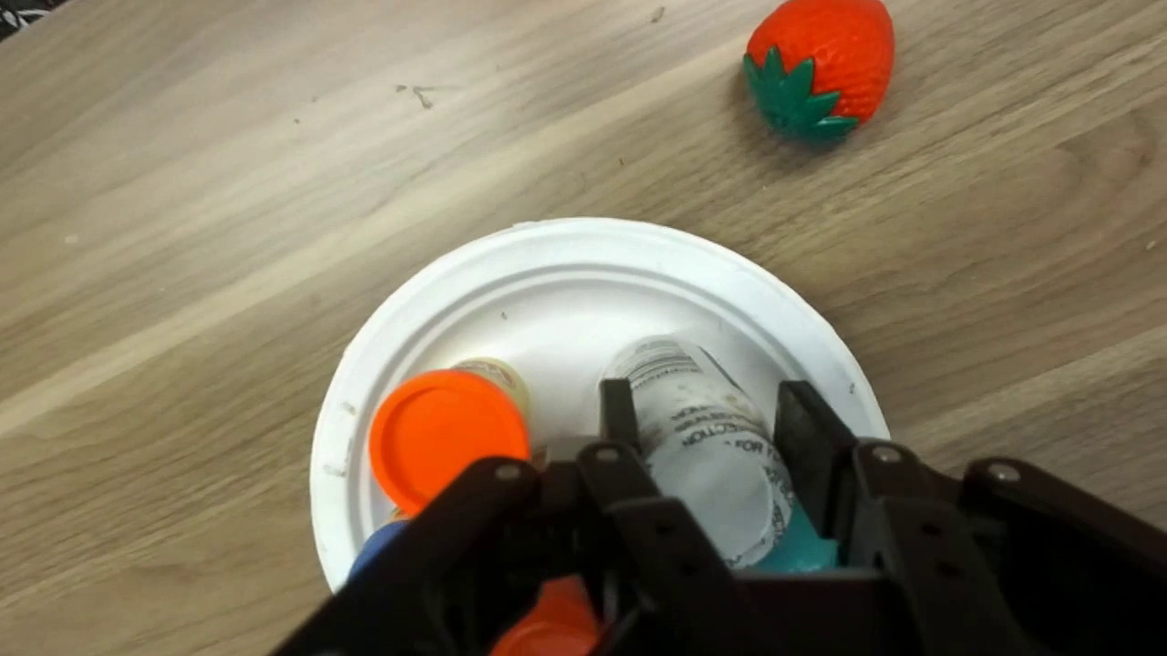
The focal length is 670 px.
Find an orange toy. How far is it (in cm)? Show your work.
Position in the image: (829, 65)
Edge pixels: (743, 71), (891, 71)
Size in pixels = 891 − 743 = 148 px
Real size ≈ 4.3 cm
Distance from the camera = focal length × real size ÷ size in pixels = 670 × 4.3 ÷ 148 = 19.5 cm
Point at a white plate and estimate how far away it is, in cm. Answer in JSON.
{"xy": [601, 241], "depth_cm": 23.1}
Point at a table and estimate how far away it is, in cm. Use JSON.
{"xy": [1003, 228], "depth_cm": 24.0}
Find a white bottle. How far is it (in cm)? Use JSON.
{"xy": [707, 443], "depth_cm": 15.6}
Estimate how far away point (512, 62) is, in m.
0.242
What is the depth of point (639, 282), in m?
0.239
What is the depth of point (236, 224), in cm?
25.9
